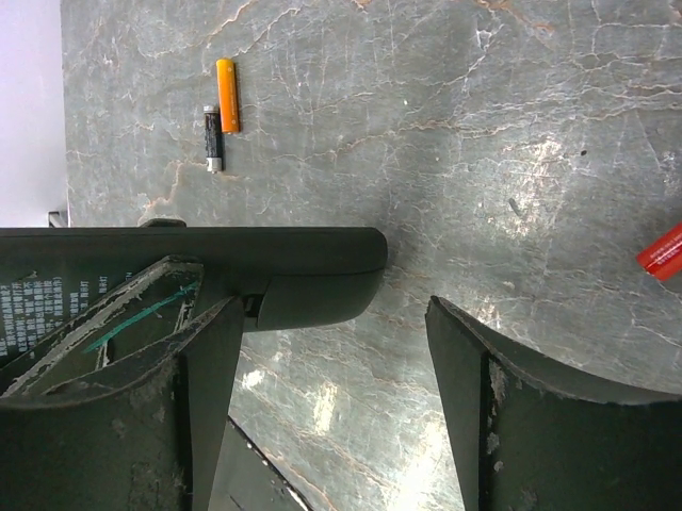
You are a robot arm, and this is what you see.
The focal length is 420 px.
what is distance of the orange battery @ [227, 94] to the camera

I'd say 25.1 cm.

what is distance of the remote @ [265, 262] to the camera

I'd say 14.9 cm.

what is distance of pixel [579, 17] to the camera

I'd say 13.3 cm.

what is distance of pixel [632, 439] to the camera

I'd say 4.9 cm.

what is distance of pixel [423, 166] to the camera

I'd say 17.8 cm.

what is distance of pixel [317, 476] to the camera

I'd say 25.9 cm.

